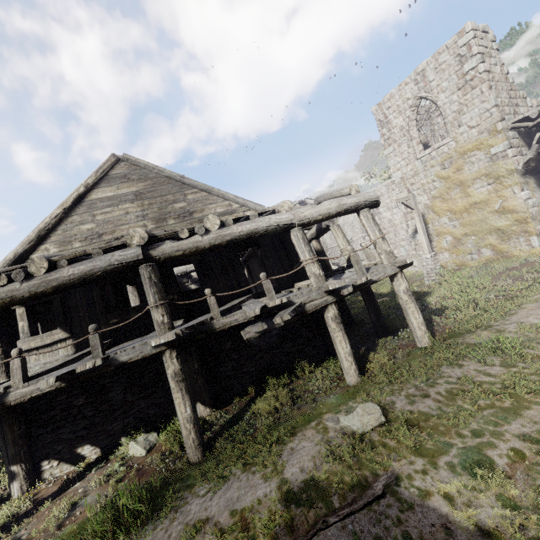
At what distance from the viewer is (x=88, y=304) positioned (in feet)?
27.0

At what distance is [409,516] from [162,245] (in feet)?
22.4

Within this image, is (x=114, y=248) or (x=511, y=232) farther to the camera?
(x=511, y=232)

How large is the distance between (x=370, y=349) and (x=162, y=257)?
7376 mm

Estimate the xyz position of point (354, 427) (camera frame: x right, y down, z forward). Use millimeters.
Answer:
(1576, 2925, 5020)

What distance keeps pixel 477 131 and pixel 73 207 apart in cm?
1786

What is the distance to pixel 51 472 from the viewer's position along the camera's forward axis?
7.31 m

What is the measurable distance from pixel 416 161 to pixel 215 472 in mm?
18154

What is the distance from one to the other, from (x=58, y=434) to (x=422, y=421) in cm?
913

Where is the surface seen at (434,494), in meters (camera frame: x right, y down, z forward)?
(2.11, 2.89, 3.47)

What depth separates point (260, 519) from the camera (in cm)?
372

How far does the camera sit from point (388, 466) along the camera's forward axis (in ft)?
13.6

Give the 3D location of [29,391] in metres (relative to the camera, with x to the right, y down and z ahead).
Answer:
(-4.94, 2.49, 5.55)

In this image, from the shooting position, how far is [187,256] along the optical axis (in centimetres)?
714

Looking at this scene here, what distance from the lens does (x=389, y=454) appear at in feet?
14.3

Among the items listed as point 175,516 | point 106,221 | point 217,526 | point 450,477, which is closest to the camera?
point 450,477

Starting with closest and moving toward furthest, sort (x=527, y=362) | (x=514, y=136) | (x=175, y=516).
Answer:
(x=175, y=516)
(x=527, y=362)
(x=514, y=136)

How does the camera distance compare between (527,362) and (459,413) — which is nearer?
(459,413)

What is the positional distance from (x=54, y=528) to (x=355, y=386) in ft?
23.4

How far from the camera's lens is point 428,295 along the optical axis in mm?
13867

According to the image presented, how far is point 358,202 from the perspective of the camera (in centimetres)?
826

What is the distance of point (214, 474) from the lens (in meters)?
5.04
